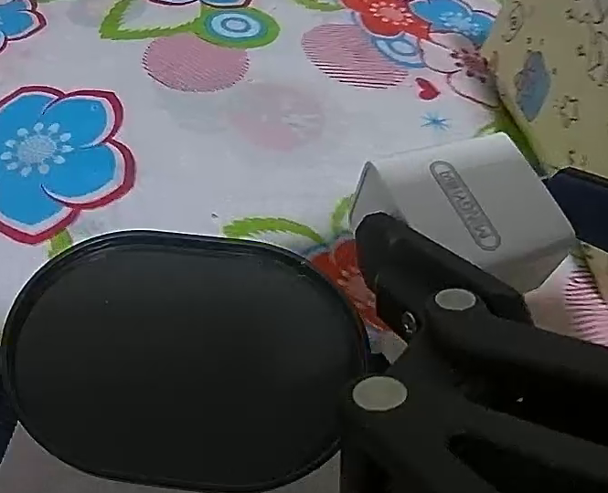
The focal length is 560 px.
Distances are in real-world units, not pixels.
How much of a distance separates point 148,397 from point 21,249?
0.114 m

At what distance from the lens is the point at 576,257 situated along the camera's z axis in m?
0.228

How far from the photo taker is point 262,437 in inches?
3.99

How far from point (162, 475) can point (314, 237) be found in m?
0.129

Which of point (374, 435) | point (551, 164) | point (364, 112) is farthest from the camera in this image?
point (364, 112)

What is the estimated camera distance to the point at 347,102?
26.7 centimetres

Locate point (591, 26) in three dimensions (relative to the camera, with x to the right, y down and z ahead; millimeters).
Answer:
(125, -87, 202)

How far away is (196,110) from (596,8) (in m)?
0.184

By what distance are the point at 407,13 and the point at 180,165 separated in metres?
0.203

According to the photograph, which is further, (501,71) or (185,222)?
(501,71)

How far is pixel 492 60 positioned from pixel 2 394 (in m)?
0.280

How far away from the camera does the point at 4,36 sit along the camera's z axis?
26.7 cm

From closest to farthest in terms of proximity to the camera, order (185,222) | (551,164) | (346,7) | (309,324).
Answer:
(309,324), (185,222), (551,164), (346,7)

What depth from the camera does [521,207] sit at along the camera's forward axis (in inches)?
5.24

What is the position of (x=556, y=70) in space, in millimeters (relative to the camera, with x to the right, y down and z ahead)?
(120, -76, 232)

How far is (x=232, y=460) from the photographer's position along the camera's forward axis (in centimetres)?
9.8

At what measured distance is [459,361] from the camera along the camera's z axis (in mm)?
82

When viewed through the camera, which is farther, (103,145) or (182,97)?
(182,97)

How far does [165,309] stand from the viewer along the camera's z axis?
11.2 cm

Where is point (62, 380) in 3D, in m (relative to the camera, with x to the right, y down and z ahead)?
(-0.046, 0.027, 0.100)

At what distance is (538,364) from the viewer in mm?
73

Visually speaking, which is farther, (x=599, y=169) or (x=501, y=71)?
(x=501, y=71)
